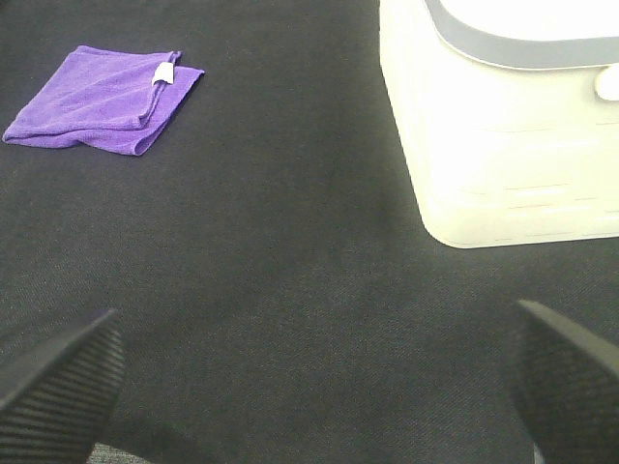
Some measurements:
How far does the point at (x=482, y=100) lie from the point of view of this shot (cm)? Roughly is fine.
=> 28 centimeters.
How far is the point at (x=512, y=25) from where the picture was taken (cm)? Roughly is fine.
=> 24 centimeters.
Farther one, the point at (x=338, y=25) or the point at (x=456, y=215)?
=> The point at (x=338, y=25).
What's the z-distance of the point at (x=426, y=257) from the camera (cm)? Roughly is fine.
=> 40 centimeters.
